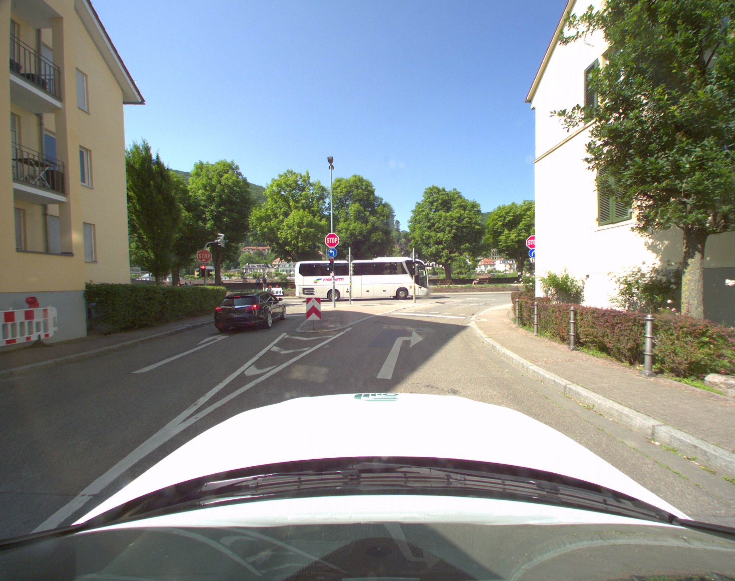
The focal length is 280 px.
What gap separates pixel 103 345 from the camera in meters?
7.63

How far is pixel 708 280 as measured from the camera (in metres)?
6.10

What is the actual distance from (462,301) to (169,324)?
19.1 m

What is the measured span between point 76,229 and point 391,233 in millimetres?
31421

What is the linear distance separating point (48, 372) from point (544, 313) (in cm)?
1131

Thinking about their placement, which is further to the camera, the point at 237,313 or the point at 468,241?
the point at 468,241

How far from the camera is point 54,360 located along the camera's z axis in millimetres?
6166

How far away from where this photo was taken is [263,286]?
37145mm

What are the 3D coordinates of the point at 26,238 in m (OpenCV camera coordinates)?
(-10.53, -1.52, 8.37)

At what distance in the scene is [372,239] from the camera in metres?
34.8

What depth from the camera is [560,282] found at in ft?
32.0

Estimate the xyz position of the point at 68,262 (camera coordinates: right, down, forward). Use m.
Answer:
(-9.26, -0.79, 8.38)

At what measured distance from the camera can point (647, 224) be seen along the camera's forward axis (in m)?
5.71

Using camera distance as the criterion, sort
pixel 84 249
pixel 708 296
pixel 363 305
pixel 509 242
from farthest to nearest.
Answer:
pixel 509 242 > pixel 363 305 > pixel 84 249 > pixel 708 296

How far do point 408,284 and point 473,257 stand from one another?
19.6 m

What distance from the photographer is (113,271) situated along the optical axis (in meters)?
11.4

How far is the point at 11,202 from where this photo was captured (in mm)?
7048

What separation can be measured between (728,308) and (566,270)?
4432 mm

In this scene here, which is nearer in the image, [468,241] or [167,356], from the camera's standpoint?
[167,356]

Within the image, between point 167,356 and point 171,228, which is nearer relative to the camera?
point 167,356

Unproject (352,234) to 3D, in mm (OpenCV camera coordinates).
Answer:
(-2483, -6782, 34596)

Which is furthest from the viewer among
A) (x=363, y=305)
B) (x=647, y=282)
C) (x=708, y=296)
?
(x=363, y=305)

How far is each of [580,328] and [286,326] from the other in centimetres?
932
